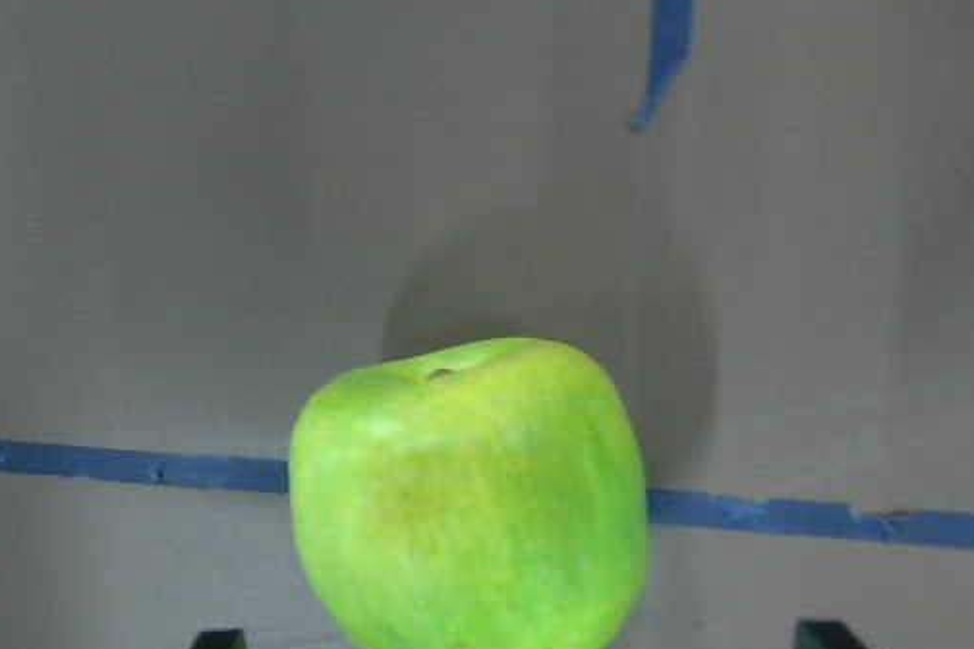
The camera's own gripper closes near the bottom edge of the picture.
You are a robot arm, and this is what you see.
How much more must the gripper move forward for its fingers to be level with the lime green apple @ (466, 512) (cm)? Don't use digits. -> three centimetres
